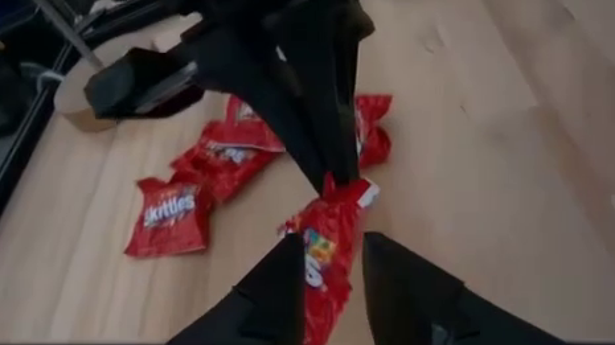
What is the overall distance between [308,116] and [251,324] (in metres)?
0.123

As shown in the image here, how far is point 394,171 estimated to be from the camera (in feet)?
0.998

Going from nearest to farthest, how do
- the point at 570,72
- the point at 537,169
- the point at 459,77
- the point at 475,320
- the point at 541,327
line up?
1. the point at 475,320
2. the point at 541,327
3. the point at 537,169
4. the point at 570,72
5. the point at 459,77

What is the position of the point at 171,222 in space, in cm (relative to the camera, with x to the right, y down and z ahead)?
(-10.8, 4.0, 33.3)

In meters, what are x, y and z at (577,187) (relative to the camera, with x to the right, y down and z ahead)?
(0.156, 0.008, 0.253)

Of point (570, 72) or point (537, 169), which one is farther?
point (570, 72)

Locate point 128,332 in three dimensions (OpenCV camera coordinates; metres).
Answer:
(-0.128, 0.114, 0.298)

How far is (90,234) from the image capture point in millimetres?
378

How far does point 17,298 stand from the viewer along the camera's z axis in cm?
36.0

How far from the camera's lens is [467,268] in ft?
0.804

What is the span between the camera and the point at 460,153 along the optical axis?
294mm

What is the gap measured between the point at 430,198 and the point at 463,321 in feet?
0.740

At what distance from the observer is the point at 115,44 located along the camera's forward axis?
1.762 feet

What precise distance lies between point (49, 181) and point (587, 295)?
1.604 ft

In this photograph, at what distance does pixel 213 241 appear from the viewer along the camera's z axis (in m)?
0.323

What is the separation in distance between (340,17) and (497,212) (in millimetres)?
162

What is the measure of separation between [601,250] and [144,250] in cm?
30.4

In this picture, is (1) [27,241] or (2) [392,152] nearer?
(2) [392,152]

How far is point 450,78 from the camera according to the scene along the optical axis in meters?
0.342

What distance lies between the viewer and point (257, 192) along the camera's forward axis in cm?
33.7

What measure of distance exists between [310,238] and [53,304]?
299 mm

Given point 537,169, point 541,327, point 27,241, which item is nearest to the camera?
point 541,327

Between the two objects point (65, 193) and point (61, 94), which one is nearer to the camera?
point (65, 193)
